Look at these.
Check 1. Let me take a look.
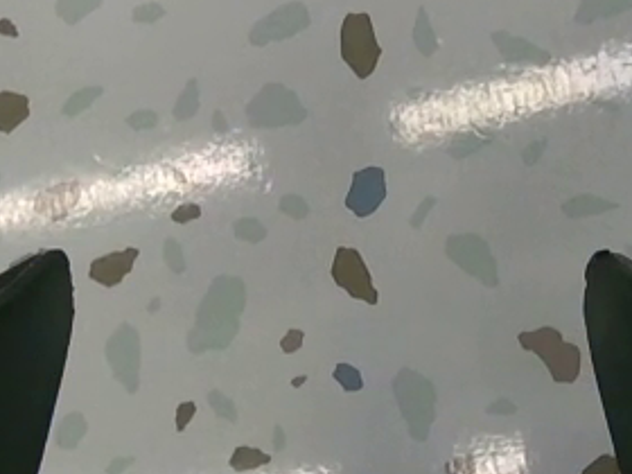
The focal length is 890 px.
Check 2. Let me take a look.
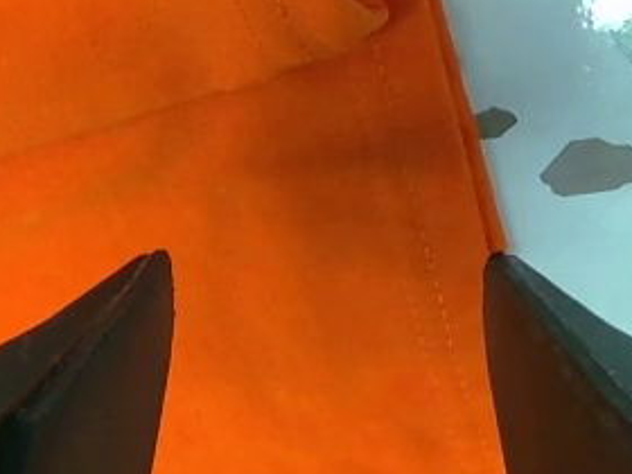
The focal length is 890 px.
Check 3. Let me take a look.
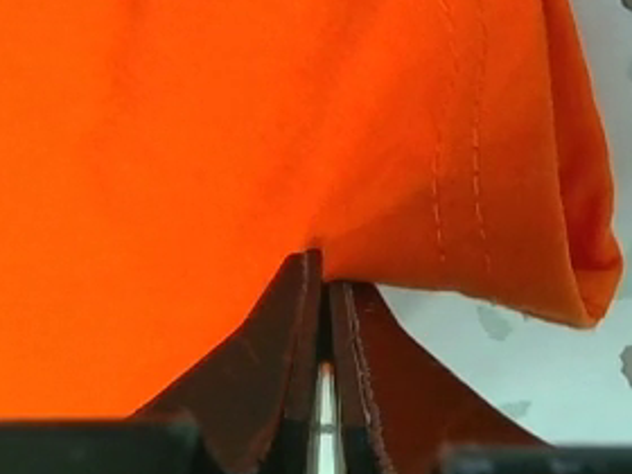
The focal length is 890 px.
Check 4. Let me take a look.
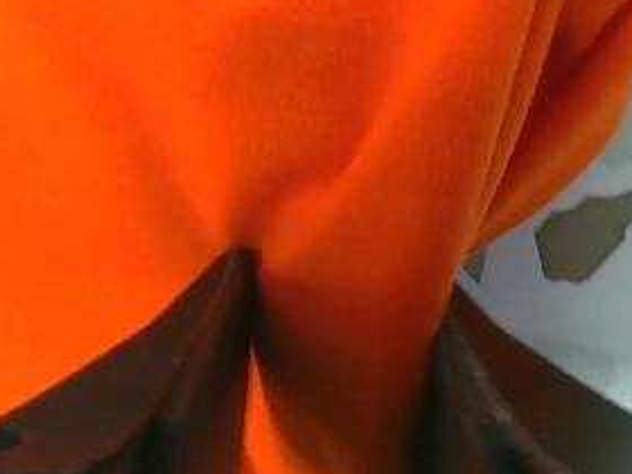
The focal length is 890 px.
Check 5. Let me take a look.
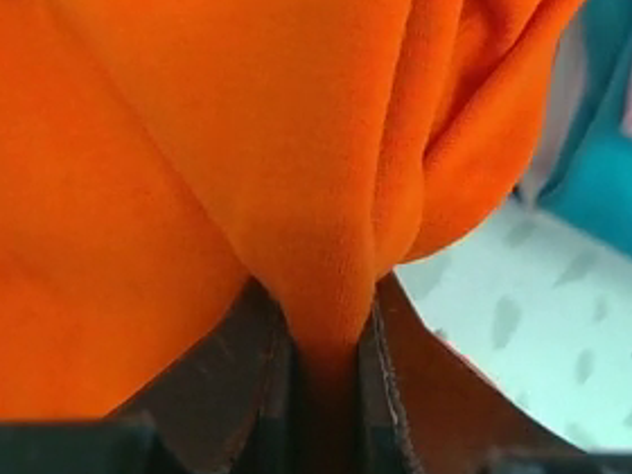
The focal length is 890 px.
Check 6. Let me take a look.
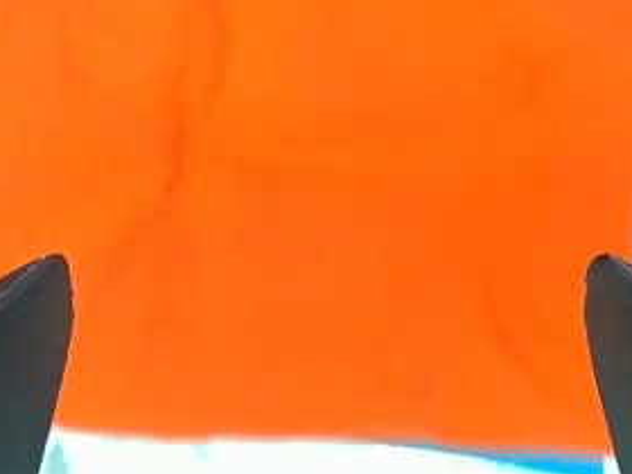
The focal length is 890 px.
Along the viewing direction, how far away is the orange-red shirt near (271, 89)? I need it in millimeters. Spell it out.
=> two hundred fifty-five millimetres
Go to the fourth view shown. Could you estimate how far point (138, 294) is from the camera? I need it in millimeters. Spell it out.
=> one hundred fifty-two millimetres
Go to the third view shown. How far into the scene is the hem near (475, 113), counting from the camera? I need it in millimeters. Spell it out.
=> one hundred forty-five millimetres
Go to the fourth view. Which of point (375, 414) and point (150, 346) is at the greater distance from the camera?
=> point (375, 414)
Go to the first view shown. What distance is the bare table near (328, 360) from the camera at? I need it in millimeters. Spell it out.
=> two hundred seventy-seven millimetres
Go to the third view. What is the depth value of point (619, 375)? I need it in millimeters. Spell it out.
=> one hundred sixty-nine millimetres
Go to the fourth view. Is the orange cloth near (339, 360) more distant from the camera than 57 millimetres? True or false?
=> true
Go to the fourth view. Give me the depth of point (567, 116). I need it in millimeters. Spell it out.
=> one hundred twenty millimetres
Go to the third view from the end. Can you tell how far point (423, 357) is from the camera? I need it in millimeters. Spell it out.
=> one hundred eleven millimetres
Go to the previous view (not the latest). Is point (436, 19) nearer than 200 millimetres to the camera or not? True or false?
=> true
